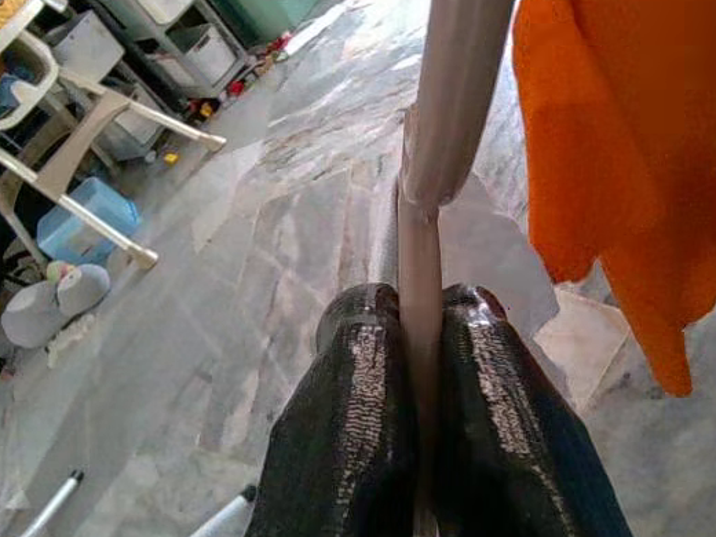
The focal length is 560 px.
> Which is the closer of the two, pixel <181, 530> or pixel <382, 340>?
pixel <382, 340>
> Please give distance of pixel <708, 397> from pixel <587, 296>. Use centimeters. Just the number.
24.1
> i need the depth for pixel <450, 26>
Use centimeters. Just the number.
6.5
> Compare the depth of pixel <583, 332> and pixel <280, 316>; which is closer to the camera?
pixel <583, 332>
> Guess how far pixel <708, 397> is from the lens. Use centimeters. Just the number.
76.1
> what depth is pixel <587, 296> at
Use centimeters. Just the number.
93.3
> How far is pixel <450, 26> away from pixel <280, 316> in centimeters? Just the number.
121.0
